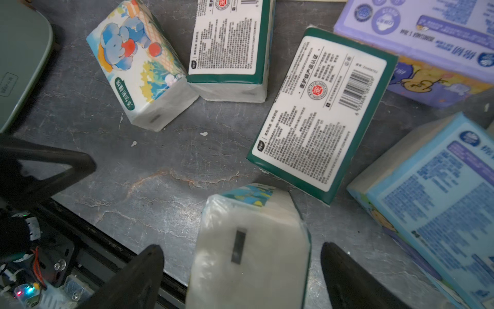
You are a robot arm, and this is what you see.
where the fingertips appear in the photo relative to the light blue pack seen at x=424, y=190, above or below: Below.
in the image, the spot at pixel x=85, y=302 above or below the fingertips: Below.
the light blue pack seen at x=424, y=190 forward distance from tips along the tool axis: 2 inches.
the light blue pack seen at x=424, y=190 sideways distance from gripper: Right by 6 inches.
